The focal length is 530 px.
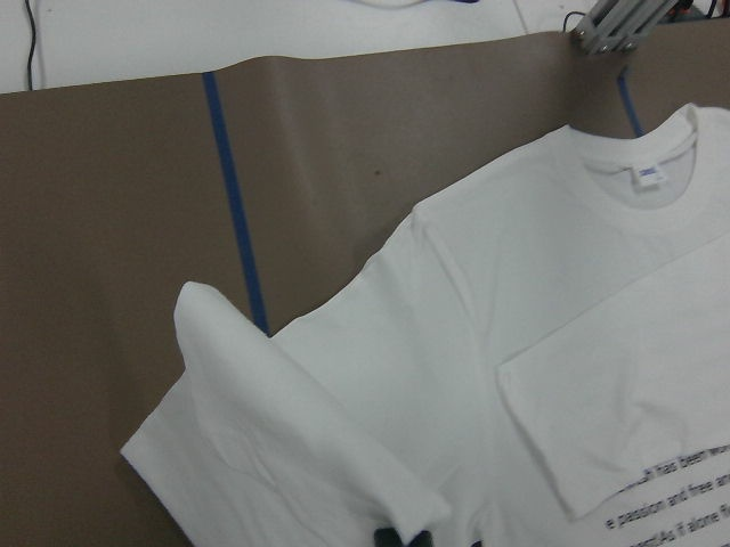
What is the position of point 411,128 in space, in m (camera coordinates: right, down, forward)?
(0.041, -0.132, 0.472)

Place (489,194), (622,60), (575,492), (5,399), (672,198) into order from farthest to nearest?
(622,60)
(672,198)
(489,194)
(575,492)
(5,399)

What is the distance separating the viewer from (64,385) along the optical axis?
0.356 metres

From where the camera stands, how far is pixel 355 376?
399 millimetres

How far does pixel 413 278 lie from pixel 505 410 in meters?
0.126

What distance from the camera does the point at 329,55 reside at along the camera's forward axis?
0.488 meters

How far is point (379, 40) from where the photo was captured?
1.630ft

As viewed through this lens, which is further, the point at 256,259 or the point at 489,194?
the point at 489,194

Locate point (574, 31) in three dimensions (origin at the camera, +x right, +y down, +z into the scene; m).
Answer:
(0.211, -0.248, 0.535)

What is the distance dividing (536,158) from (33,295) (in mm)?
425

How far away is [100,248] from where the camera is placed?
0.387m

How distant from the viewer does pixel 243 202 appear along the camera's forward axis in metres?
0.420

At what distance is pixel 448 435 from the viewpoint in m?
0.401

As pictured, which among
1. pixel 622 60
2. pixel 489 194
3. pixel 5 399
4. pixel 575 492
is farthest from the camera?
pixel 622 60

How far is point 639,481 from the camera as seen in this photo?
41.9 cm

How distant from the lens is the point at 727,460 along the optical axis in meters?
0.443

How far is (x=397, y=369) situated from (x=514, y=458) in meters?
0.112

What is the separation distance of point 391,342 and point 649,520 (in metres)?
0.243

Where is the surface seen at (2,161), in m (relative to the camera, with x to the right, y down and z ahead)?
(-0.267, -0.085, 0.388)

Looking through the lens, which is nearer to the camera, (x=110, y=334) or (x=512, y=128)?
(x=110, y=334)

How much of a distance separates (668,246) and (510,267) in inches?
6.57

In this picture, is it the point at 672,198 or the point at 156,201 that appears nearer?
the point at 156,201

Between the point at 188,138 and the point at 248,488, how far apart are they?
0.892 feet
